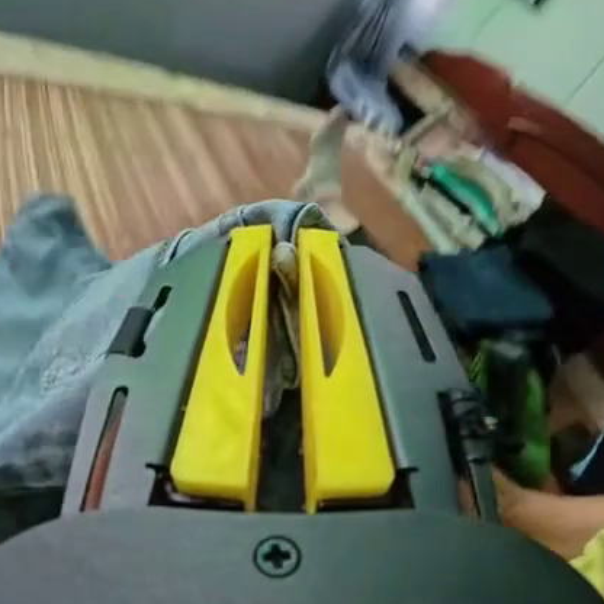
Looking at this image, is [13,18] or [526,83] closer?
[13,18]

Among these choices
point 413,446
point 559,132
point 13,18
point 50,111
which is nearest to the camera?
point 413,446

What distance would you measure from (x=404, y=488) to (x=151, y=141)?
862 millimetres

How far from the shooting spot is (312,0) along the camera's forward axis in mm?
1702

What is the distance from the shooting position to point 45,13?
1071mm

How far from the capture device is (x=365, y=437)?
0.073m

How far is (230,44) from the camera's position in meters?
1.644

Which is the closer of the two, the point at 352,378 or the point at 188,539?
the point at 188,539

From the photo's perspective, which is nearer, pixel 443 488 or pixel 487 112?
pixel 443 488

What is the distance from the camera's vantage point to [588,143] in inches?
57.90

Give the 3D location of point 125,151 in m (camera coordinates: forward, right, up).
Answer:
(0.704, -0.340, 0.282)

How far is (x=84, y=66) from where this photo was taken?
2.570 feet

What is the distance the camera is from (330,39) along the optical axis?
1957 millimetres

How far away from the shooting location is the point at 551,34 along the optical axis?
149.5 centimetres

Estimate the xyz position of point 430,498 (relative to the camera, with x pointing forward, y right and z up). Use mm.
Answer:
(65, 22, -34)

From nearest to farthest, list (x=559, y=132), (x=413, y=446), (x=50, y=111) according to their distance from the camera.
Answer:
(x=413, y=446), (x=50, y=111), (x=559, y=132)

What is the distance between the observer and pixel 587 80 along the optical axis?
145.2 cm

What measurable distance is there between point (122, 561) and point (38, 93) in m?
0.889

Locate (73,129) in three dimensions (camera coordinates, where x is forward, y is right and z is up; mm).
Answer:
(647, -431, 312)

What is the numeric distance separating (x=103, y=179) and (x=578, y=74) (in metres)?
2.032

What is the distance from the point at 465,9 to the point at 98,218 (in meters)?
2.195

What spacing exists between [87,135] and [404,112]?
174.5cm

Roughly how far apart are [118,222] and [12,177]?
0.185 meters
